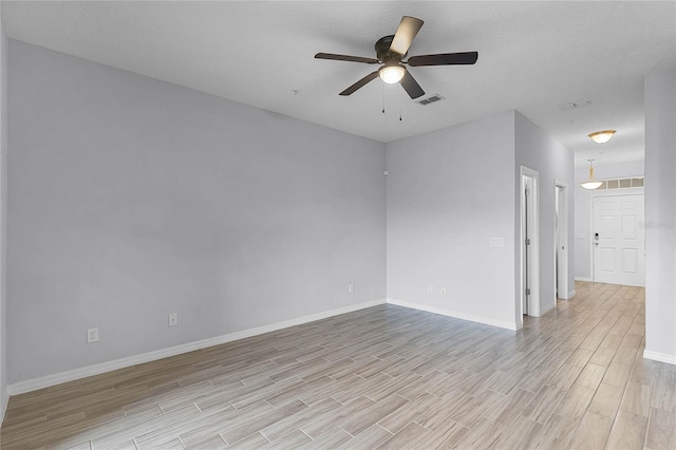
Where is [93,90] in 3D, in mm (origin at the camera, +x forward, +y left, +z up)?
(3062, 2290, 1261)

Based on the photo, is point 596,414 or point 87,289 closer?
point 596,414

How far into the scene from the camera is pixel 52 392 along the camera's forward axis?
2697 mm

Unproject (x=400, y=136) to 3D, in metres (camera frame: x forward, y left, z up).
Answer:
(5.62, -1.08, 1.52)

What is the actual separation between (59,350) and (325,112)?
383 centimetres

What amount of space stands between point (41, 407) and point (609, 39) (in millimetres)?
5345

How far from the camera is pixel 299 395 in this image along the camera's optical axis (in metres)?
2.67

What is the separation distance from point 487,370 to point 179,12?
3981mm

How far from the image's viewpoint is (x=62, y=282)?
2.88 metres

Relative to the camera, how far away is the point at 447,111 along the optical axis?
14.4 ft

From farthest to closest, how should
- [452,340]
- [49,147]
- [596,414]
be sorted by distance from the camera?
1. [452,340]
2. [49,147]
3. [596,414]

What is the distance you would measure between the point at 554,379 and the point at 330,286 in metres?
3.00

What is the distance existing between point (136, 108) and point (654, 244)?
535cm

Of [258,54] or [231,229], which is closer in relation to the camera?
[258,54]

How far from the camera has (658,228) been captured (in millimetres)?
3240

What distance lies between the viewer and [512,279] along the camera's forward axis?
14.1 ft

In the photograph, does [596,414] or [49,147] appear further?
[49,147]

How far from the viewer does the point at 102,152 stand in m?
3.10

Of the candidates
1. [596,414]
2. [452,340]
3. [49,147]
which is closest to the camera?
[596,414]

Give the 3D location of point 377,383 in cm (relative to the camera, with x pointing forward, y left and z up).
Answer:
(286, -35, -139)

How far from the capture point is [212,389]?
2.76 meters

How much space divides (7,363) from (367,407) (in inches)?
114

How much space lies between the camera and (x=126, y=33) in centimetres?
263
